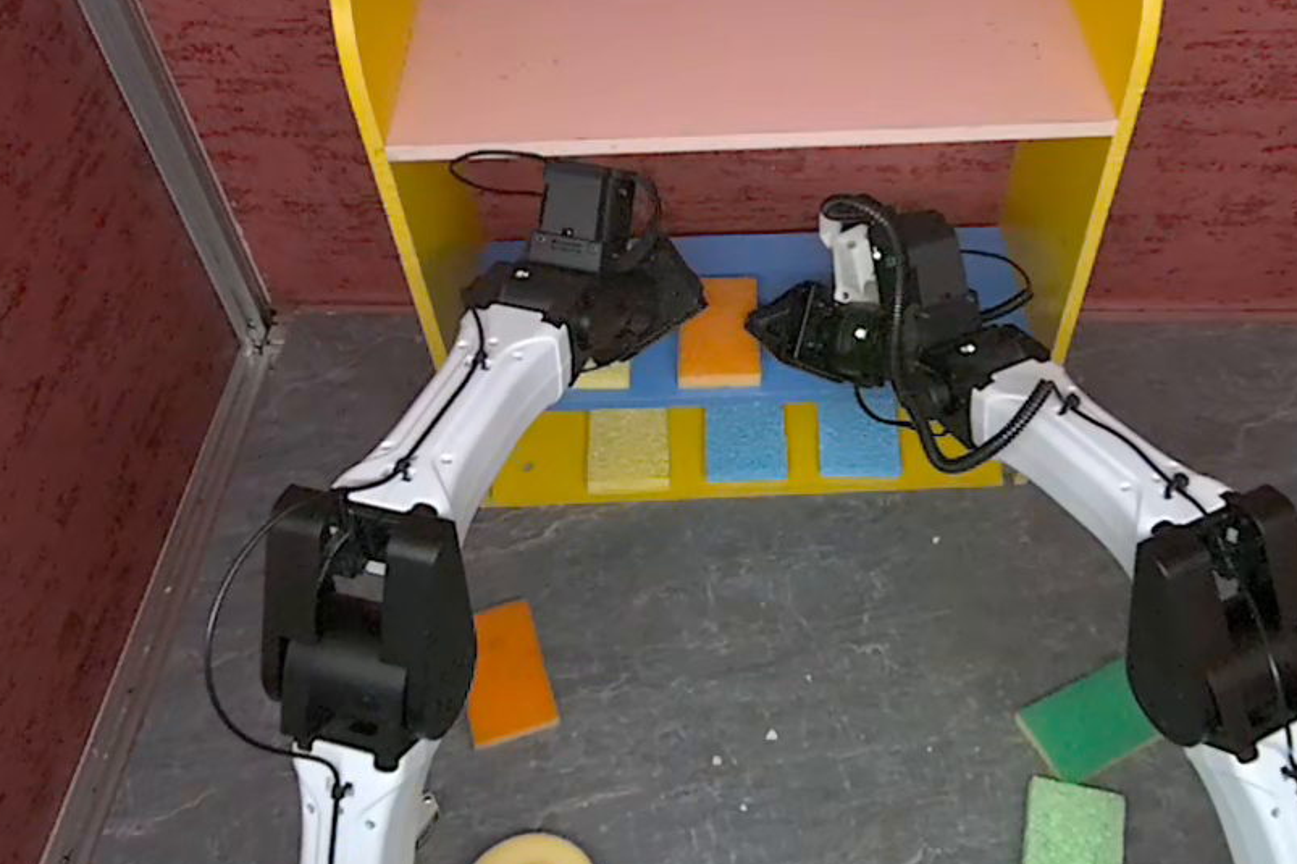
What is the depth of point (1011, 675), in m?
0.979
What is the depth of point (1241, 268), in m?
1.229
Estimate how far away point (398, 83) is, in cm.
81.2
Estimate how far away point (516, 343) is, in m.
0.693
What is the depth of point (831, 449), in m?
1.095
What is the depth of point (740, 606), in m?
1.018
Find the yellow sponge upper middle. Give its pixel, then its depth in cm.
(625, 449), 110.2 cm
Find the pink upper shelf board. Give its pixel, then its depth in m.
(811, 58), 0.832 m
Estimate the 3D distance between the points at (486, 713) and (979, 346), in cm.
48.6
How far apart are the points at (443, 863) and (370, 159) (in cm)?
51.1
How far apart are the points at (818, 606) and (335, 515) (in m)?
0.504
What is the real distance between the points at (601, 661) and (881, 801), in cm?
25.6
